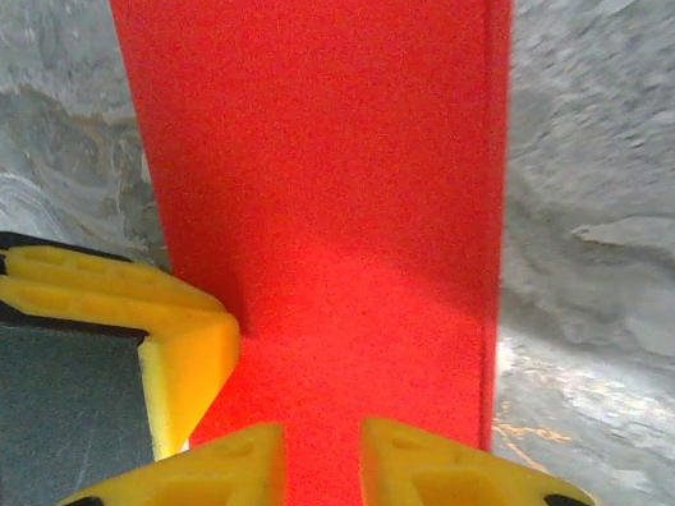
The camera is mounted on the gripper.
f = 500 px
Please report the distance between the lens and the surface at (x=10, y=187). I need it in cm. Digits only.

18.8

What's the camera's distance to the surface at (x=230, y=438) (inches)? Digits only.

3.2

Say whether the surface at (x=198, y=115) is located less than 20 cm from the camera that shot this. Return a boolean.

true

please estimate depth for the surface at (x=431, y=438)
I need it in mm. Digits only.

81

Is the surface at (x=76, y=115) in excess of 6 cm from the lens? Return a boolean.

true

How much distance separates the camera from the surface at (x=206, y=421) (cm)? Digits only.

17.3

